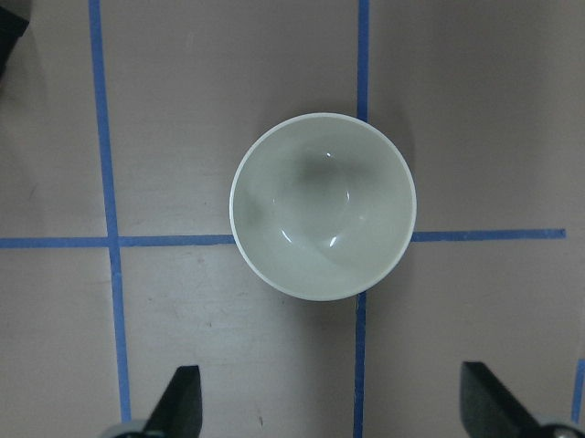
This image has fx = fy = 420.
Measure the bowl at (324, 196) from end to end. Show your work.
Actual size ≈ 15.1 cm
Edge pixels: (322, 113), (322, 300)
Size in the image = 300 − 113 = 187 px
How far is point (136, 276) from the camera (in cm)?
41.3
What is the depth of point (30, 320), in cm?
41.5
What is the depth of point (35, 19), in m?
0.369
